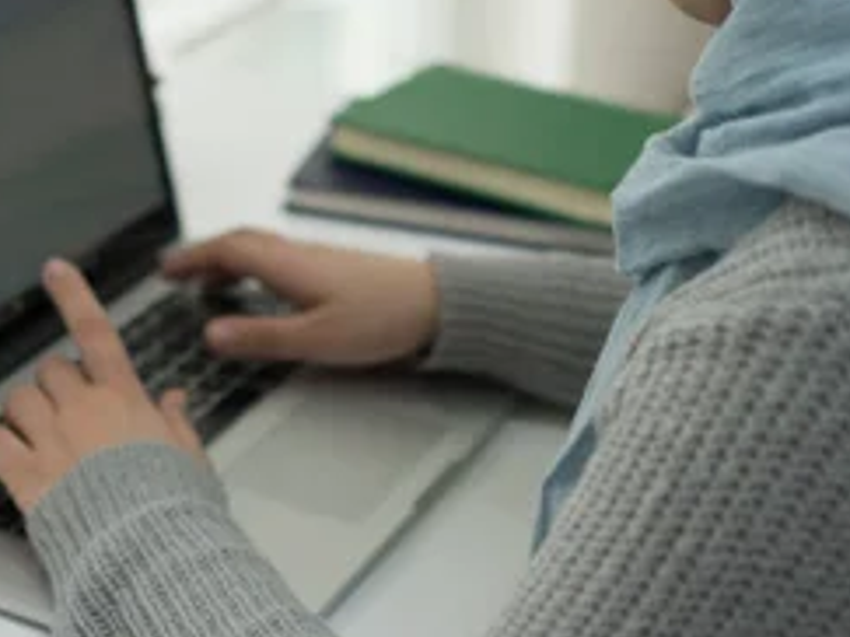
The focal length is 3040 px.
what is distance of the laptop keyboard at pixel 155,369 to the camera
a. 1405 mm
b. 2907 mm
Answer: a. 1405 mm
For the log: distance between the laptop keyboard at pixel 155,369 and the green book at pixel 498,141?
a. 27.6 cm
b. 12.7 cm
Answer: a. 27.6 cm
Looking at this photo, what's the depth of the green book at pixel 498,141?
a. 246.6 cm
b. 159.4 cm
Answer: b. 159.4 cm
